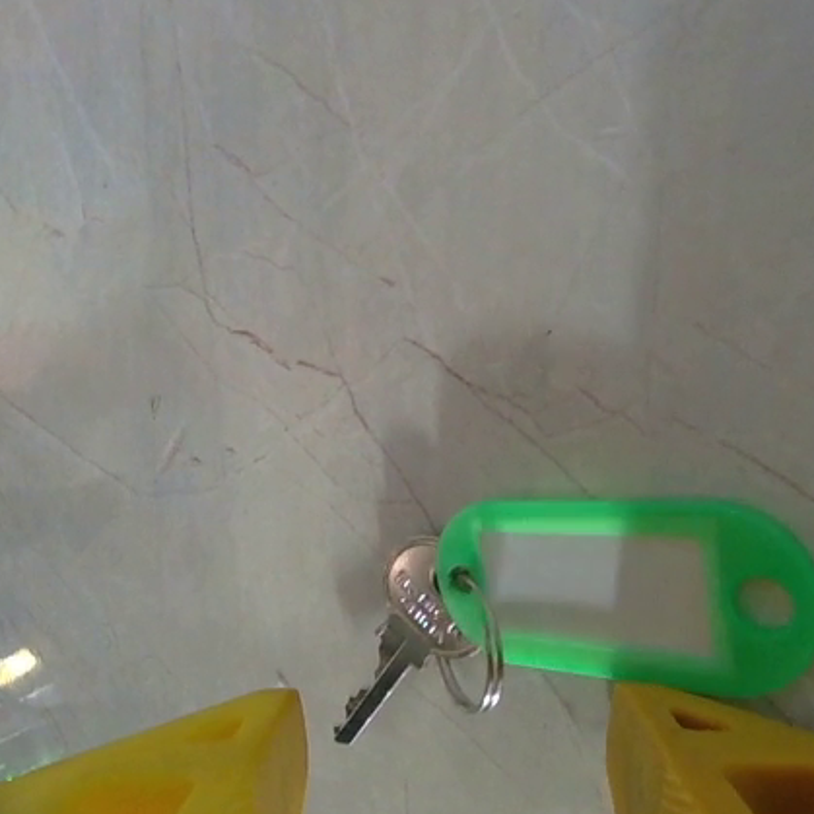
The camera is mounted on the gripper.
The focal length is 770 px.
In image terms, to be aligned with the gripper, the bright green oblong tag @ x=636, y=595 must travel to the left.
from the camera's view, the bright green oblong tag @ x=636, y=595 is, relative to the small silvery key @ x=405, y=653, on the right.
